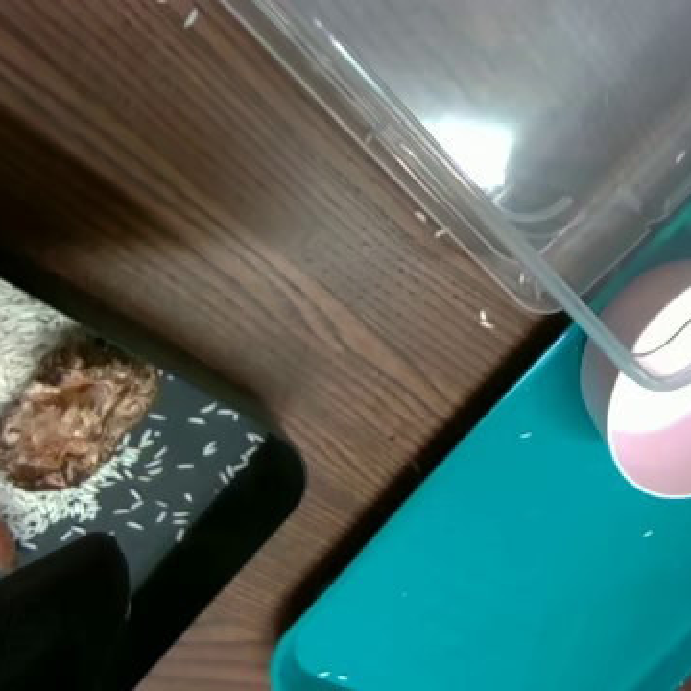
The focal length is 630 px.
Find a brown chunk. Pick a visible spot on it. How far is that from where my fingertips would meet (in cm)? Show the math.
Where the fingertips would meet: at (419, 568), depth: about 9.5 cm
Brown chunk: at (85, 402), depth: about 21.8 cm
Forward = object depth - fingertip depth = 21.8 - 9.5 = 12.3 cm
Right of the fingertips: about -11.9 cm
Down from the fingertips: about -1.5 cm
Distance = sqrt(forward^2 + right^2 + down^2) = sqrt(12.3^2 + (-11.9)^2 + (-1.5)^2) = 17.2 cm
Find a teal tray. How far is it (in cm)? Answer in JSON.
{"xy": [528, 584], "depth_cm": 37.1}
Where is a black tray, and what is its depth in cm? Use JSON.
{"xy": [246, 500], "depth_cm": 27.1}
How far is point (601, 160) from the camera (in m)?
0.27
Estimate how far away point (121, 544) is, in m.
0.27
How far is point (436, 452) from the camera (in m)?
0.31
